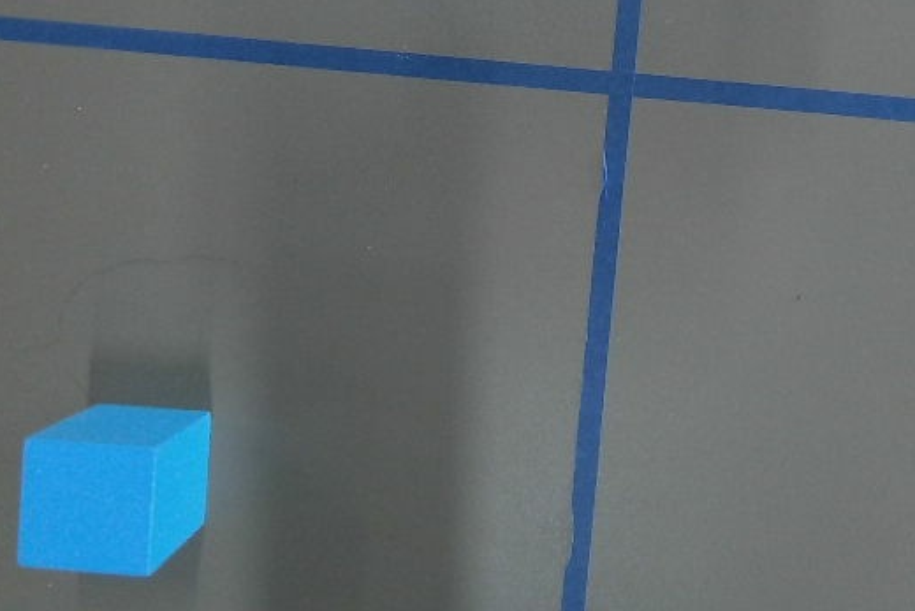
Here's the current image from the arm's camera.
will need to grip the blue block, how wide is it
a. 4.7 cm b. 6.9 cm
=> b.
